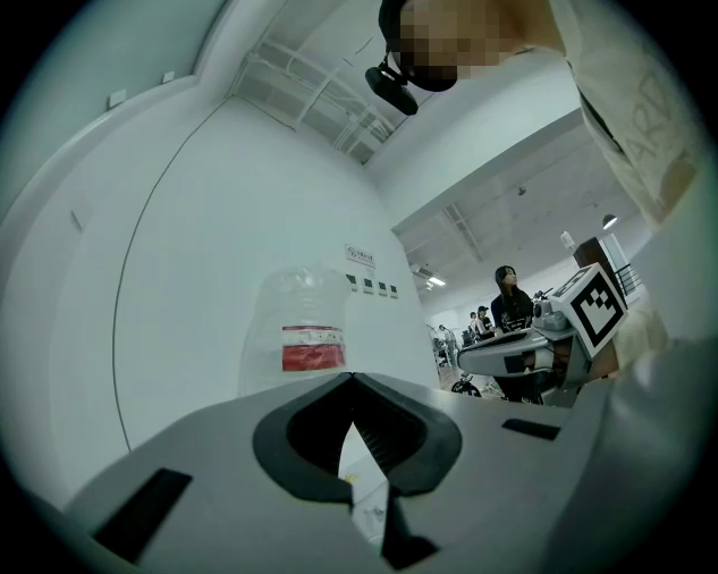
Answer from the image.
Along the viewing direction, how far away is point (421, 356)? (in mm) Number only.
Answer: 1185
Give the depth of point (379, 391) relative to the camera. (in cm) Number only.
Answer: 7.5
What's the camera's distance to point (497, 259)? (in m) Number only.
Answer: 4.588
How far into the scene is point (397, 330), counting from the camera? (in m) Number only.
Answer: 1.093
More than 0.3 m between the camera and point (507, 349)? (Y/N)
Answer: N.
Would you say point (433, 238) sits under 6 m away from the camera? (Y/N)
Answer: Y.
